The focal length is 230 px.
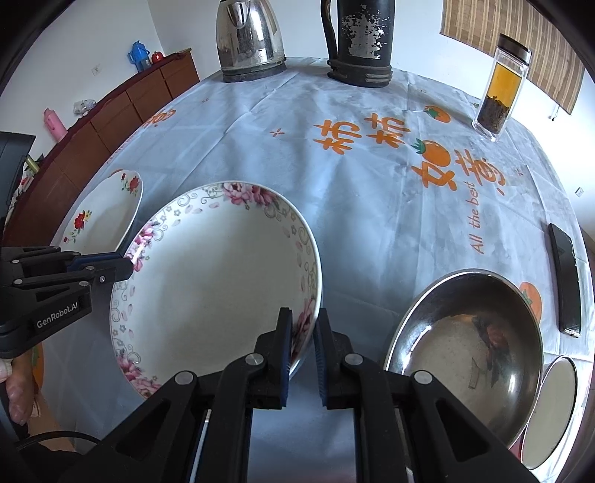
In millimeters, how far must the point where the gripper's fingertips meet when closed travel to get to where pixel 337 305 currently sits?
44

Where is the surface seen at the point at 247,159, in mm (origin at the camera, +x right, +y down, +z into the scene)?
(-62, -113, 248)

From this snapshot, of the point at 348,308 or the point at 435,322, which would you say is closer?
the point at 435,322

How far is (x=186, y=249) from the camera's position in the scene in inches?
7.00

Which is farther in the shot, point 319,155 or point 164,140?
point 164,140

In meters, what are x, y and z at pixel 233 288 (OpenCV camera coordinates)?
(-0.050, 0.024, 0.165)

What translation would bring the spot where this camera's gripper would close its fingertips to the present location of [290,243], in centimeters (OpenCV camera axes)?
(-0.8, -4.5, 2.5)

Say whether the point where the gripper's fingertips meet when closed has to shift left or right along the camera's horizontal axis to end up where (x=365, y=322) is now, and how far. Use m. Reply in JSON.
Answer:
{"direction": "right", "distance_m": 0.047}

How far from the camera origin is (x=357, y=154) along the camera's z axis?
0.24m

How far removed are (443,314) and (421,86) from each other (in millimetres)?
533

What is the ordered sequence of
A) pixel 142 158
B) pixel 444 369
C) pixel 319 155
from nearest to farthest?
pixel 444 369 < pixel 319 155 < pixel 142 158

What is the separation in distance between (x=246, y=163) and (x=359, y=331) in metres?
0.21

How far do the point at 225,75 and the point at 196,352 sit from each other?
573 millimetres

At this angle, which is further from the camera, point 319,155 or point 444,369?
point 319,155

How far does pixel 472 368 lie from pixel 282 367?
0.13 m

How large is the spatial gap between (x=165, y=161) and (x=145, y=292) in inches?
8.33

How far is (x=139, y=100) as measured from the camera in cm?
122.8

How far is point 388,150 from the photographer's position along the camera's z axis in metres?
0.24

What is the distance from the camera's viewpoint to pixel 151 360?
13.4cm

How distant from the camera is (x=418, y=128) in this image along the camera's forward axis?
268 millimetres

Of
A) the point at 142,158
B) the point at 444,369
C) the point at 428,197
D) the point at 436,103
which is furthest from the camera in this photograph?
the point at 436,103

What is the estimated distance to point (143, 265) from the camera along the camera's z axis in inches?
6.57

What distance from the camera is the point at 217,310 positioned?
161 millimetres

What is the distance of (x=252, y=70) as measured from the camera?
14.81 inches

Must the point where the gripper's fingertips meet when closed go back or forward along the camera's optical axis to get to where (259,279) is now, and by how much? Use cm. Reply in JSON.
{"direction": "forward", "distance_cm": 3.3}

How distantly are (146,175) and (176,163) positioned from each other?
5.4 cm

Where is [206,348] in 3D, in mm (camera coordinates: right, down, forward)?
(-68, 68, 147)
